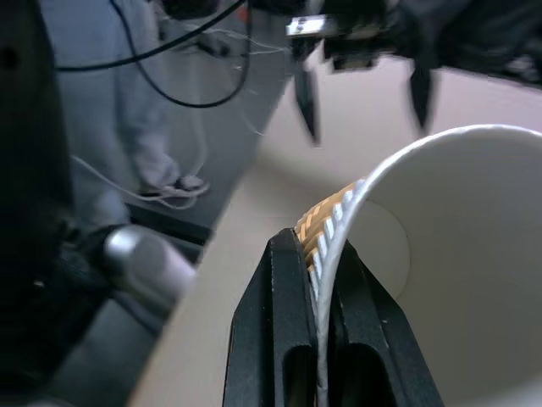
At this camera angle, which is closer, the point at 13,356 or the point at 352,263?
the point at 352,263

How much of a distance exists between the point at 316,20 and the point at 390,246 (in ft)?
0.596

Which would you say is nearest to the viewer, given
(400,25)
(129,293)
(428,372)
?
(428,372)

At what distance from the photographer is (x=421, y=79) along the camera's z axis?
0.247 metres

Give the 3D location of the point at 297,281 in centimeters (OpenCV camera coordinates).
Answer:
(0.6, 1.5, 6.5)

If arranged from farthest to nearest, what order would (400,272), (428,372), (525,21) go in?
1. (525,21)
2. (400,272)
3. (428,372)

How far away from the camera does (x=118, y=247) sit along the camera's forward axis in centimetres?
46.2

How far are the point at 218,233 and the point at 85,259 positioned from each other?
0.706ft

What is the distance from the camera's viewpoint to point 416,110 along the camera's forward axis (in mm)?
253

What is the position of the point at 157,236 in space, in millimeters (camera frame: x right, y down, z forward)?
(-166, 49, 506)

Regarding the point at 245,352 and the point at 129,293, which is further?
the point at 129,293

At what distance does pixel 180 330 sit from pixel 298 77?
231 millimetres

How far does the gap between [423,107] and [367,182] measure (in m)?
0.214

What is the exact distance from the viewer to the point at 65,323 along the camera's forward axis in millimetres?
409

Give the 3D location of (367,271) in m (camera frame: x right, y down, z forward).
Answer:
(0.021, 0.014, 0.068)

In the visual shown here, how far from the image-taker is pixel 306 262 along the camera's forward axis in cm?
7.2

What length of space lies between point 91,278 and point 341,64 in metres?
0.399

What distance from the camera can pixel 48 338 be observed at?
39.2 centimetres

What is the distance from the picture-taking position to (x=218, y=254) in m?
0.333

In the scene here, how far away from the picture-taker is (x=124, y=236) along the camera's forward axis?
47.2 centimetres

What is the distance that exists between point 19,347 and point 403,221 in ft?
1.404

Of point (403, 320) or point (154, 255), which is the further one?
point (154, 255)

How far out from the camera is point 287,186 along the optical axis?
390 millimetres
